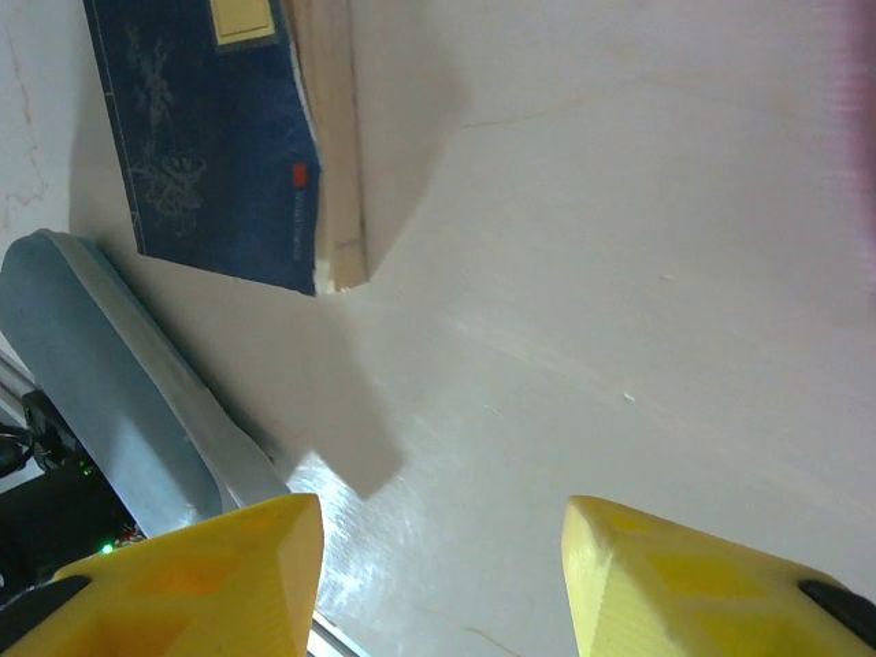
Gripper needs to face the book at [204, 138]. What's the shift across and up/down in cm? 8.7 centimeters left, then 4.7 centimeters up
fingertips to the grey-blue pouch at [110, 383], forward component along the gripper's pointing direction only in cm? ~13.3 centimeters
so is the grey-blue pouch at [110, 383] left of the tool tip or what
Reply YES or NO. YES
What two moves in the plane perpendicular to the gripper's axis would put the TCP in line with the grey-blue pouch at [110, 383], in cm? 14.9 centimeters left, then 5.8 centimeters down
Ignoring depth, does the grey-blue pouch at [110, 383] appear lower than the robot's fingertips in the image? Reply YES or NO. NO
